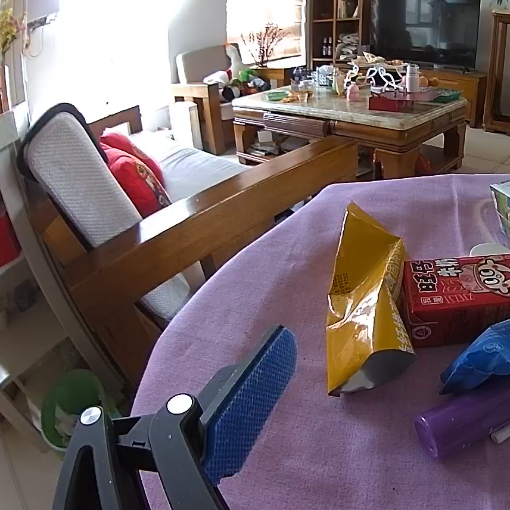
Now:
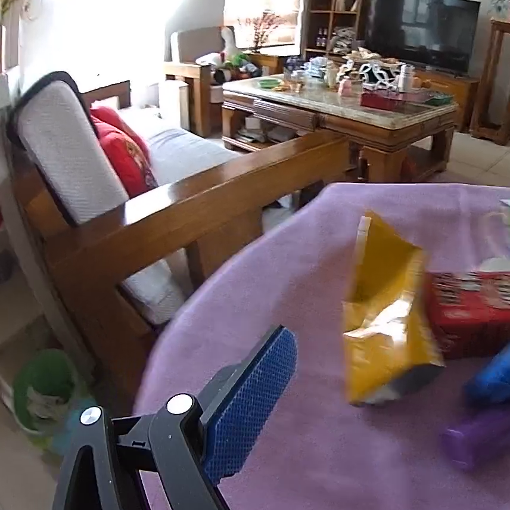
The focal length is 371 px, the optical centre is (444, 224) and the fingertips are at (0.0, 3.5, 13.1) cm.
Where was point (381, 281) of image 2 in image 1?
[362, 272]
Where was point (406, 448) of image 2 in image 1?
[383, 437]
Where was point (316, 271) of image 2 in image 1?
[305, 268]
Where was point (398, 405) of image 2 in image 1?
[374, 394]
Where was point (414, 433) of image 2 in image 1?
[390, 422]
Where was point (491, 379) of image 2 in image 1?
[461, 364]
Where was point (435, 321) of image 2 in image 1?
[411, 309]
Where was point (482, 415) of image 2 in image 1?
[455, 402]
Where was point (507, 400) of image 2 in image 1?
[480, 385]
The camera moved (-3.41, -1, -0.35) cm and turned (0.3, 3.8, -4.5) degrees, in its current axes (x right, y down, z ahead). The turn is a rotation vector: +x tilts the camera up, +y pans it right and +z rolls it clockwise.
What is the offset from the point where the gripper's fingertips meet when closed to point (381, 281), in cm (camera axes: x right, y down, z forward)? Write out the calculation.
Same point in image 1: (362, 272)
Lens distortion: small
Without the rotation = (362, 272) rotated by (-0.3, -3.8, 4.5) degrees = (332, 267)
Disparity in x = 332 - 381 = -49 px
Pixels from centre = 332 - 444 = -112 px
Depth = (focal length * move right - pixels from centre * move ahead) / disparity = (371 * (-3.41) - (-112) * (-0.35)) / (-49) = (-1265.11 - 39.2) / (-49) = -1304.31 / (-49) = 26.6 cm
Right of the camera = (x - centre x) * depth / focal length = (381 - 444) * 26.6 / 371 = -4.5 cm
Down from the camera = (y - centre y) * depth / focal length = (281 - 224) * 26.6 / 371 = 4.1 cm
Offset = (right, down, depth) - fingertips = (-4.5, 4.1, 26.6) - (0.0, 3.5, 13.1) = (-4.5, 0.6, 13.5) cm
Between the fingers? no
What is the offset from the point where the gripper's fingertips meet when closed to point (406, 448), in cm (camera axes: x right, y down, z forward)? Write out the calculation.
Same point in image 1: (383, 437)
Lens distortion: too large to triangulate
Depth ~ 17.7 cm
Right of the camera ~ -2.1 cm
Down from the camera ~ 12.4 cm
Offset = (right, down, depth) - fingertips = (-2.1, 12.4, 17.7) - (0.0, 3.5, 13.1) = (-2.1, 8.9, 4.6) cm
Between the fingers? no
